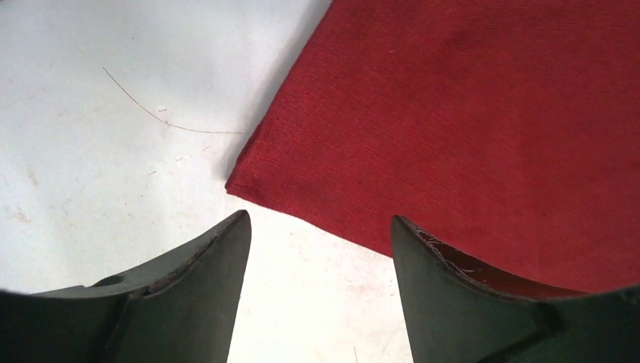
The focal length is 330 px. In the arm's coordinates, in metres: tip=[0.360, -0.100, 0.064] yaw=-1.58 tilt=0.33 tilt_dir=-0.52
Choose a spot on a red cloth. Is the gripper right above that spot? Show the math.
Red cloth: pixel (452, 119)
Spot straight below the gripper: (304, 165)
Gap right in the picture ≈ 0.087 m
Gap up in the picture ≈ 0.024 m
Picture right, in the arm's axes = (cos(yaw), sin(yaw)) = (cos(-1.58), sin(-1.58)) = (-0.009, -1.000)
Picture up, in the arm's axes = (-sin(yaw), cos(yaw)) = (1.000, -0.009)
Move = gap right × picture right + gap up × picture up = 0.087 × (-0.009, -1.000) + 0.024 × (1.000, -0.009) = (0.023, -0.087) m
New position = tip + move = (0.360, -0.100) + (0.023, -0.087) = (0.383, -0.187) m
Length of the move = √(0.023² + (-0.087)²) = 0.090 m
Lined up (within 0.02 m)? 0.090 ≥ 0.02, so no
